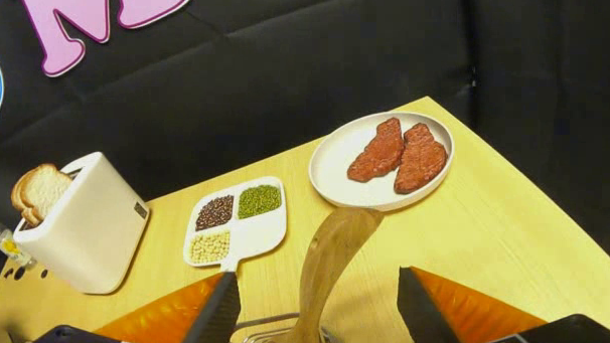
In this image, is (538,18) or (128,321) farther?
(538,18)

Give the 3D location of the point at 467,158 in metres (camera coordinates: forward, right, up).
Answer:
(0.388, 0.215, 0.015)

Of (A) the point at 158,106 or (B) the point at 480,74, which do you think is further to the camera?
(B) the point at 480,74

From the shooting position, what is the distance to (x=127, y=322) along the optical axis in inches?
3.58

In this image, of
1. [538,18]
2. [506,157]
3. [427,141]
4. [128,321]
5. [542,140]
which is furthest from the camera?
[506,157]

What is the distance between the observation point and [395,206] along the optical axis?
353 mm

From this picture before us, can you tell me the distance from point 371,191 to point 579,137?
1.951 ft

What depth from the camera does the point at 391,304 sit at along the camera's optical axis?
27.7 cm

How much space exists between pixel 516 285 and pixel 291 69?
0.57m

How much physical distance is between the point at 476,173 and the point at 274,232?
267 millimetres

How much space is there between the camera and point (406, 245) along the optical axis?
1.067 ft

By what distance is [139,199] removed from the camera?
0.53 meters

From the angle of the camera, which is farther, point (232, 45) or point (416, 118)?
point (232, 45)

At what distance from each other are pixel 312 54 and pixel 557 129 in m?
0.62

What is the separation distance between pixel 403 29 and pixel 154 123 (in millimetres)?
585

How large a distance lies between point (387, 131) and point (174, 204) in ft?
1.29

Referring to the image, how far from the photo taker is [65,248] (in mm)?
337

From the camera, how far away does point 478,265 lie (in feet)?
0.89

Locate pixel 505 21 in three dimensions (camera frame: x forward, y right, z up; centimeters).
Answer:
(55.3, 46.4, 37.5)

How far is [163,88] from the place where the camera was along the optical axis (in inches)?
22.09

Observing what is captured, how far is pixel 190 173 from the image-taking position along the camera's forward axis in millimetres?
680

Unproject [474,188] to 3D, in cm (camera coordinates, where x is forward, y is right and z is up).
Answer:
(34.6, 20.1, -2.8)

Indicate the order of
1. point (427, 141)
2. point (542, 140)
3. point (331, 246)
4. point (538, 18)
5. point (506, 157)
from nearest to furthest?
point (331, 246) → point (427, 141) → point (538, 18) → point (542, 140) → point (506, 157)
